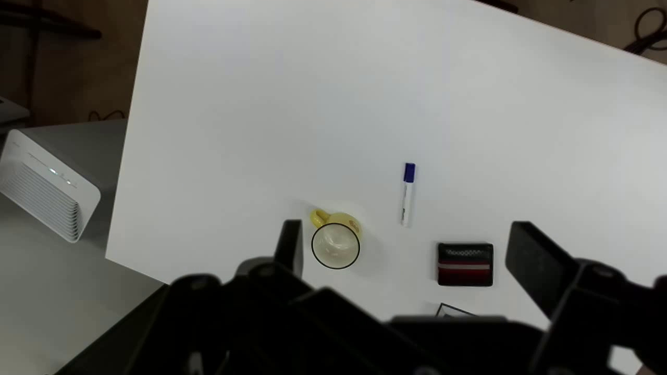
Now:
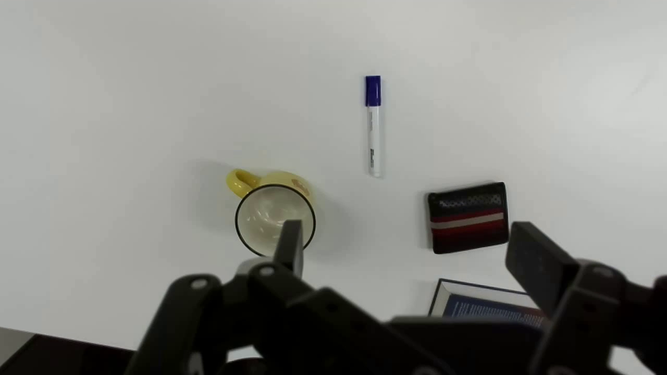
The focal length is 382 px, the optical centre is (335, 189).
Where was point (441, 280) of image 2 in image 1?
[442, 304]
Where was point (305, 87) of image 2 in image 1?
[366, 164]
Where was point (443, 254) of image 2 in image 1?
[445, 286]
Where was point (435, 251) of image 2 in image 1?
[439, 283]
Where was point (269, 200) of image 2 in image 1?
[333, 231]
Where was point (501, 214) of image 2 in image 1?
[488, 266]
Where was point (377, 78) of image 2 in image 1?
[413, 165]
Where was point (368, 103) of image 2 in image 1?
[405, 179]
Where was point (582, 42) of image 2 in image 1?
[555, 160]
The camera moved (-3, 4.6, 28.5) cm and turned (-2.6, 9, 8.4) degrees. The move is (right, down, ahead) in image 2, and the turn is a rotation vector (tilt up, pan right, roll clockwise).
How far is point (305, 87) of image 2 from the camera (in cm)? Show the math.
Match in image 1: (366, 164)
Lens distortion: small
With the camera's turn undone = (366, 164) rotated by (2.6, -9, -8.4) degrees = (301, 147)
Parallax in y = 147 − 87 = 60 px
Pixels from centre = 147 − 189 = -42 px
Depth = (focal length × move down − pixels from centre × move ahead) / parallax = (382 × 4.6 − (-42) × 28.5) / 60 = (1757.2 − (-1197)) / 60 = 2954.2 / 60 = 49.2 cm
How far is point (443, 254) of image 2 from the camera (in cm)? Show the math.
Match in image 1: (445, 286)
Lens distortion: small
With the camera's turn undone = (445, 286) rotated by (2.6, -9, -8.4) degrees = (393, 253)
Parallax in x = 393 − 443 = -50 px
Pixels from centre = 393 − 335 = 58 px
Depth = (focal length × move right − pixels from centre × move ahead) / parallax = (382 × (-3) − 58 × 28.5) / (-50) = (-1146 − 1653) / (-50) = -2799 / (-50) = 56.0 cm
